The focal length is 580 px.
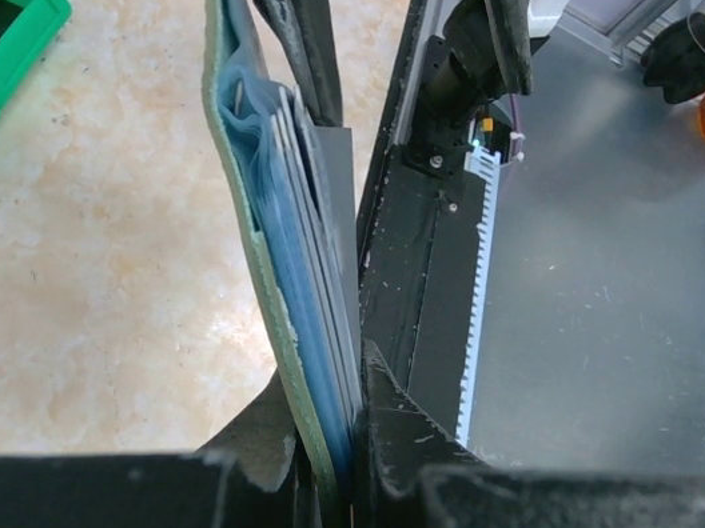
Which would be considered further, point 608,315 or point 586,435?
point 608,315

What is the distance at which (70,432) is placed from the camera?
383 mm

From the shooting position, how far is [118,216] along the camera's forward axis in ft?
1.499

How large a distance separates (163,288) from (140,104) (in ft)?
0.570

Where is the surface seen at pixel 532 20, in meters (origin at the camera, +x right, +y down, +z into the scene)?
(0.153, -0.209, 0.502)

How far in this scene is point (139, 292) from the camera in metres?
0.440

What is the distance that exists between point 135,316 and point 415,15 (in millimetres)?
501

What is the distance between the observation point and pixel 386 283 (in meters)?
0.534

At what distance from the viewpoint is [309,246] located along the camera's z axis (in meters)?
0.086

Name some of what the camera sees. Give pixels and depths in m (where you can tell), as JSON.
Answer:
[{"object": "holder", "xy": [246, 187], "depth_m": 0.079}, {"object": "dark grey credit card", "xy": [338, 194]}]

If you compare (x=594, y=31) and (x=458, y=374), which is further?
(x=594, y=31)

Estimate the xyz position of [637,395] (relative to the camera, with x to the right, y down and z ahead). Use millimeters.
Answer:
(299, 138, 608)

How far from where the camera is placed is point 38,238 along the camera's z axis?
425 mm

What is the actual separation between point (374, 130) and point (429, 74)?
11.2 centimetres

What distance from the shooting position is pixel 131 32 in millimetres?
532

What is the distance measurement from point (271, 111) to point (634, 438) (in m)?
0.613

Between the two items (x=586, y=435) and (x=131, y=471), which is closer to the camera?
(x=131, y=471)

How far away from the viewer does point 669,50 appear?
811 mm
